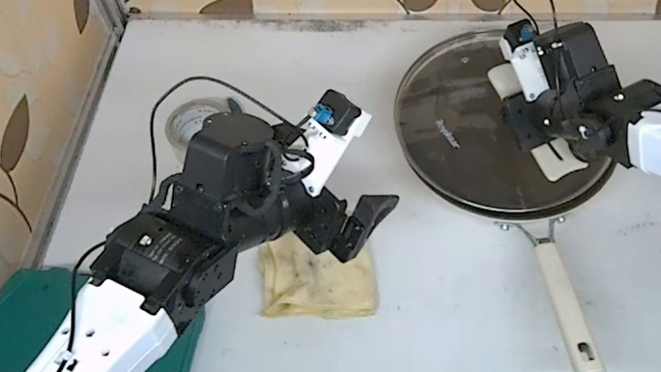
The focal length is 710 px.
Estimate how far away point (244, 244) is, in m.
0.593
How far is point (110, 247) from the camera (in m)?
0.519
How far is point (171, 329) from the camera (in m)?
0.502
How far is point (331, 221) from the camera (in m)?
0.642
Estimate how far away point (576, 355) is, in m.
0.747
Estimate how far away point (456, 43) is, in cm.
106.4
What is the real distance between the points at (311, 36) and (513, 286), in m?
0.544
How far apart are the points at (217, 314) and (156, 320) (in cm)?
44.2
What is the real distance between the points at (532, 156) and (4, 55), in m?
0.697
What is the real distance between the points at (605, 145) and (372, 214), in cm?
23.1
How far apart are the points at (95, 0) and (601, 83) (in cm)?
88.9
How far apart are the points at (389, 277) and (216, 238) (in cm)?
42.3
